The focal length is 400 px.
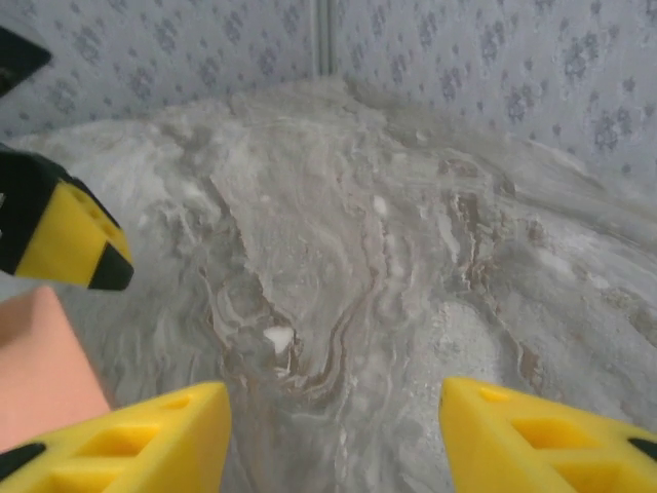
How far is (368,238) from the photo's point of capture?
1.122 feet

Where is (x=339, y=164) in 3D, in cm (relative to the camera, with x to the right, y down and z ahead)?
(1.1, -9.3, 45.6)

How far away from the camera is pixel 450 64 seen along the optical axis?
58.1 centimetres

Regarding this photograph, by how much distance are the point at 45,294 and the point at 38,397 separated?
0.050 metres

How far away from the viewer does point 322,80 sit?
0.745m

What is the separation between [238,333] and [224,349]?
15mm

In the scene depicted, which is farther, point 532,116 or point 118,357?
point 532,116

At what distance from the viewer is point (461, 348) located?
0.248 m

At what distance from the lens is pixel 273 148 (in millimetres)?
498

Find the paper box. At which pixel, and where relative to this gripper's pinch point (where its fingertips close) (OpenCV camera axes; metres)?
(41, 365), offset (-0.088, 0.000, 0.026)

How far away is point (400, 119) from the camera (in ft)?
1.870

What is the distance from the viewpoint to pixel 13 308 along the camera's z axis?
141 millimetres

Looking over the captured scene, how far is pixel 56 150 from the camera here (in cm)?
51.3

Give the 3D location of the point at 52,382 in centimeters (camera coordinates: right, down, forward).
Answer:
(-7.9, 3.9, 11.4)

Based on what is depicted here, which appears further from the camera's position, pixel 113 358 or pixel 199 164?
pixel 199 164

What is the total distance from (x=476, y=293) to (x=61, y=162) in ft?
1.611

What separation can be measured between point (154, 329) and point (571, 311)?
0.924 ft

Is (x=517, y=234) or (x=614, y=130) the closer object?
(x=517, y=234)
